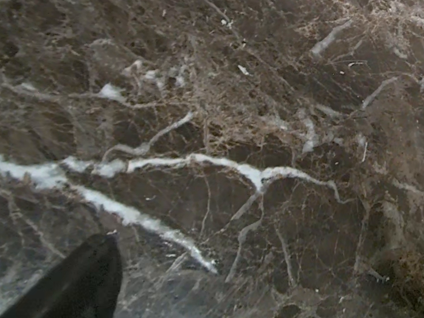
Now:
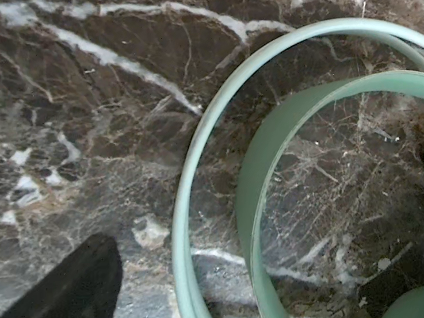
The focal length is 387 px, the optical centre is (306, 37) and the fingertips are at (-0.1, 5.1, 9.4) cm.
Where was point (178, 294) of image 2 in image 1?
out of view
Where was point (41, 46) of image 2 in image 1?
[67, 209]
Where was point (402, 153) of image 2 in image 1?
[391, 294]
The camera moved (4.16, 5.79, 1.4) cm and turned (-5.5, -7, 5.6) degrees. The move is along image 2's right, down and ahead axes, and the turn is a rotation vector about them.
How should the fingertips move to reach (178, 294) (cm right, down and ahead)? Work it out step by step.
In image 1: out of view, so can't triangulate
Depth ≈ 17.3 cm
Right of the camera ≈ -5.7 cm
Down from the camera ≈ 10.7 cm
From the fingertips = (right, down, depth) − fingertips = (-5.7, 10.7, 17.3) − (-0.1, 5.1, 9.4) = (-5.6, 5.6, 7.9) cm
Would the fingertips close on that exact spot? no
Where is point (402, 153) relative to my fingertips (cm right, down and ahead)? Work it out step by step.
In image 1: (391, 294)
Lens distortion: small, but non-square pixels can throw off triangulation
Depth ≈ 25.0 cm
Right of the camera ≈ 6.2 cm
Down from the camera ≈ 7.0 cm
From the fingertips = (right, down, depth) − fingertips = (6.2, 7.0, 25.0) − (-0.1, 5.1, 9.4) = (6.3, 1.9, 15.6) cm
Would the fingertips close on that exact spot? no
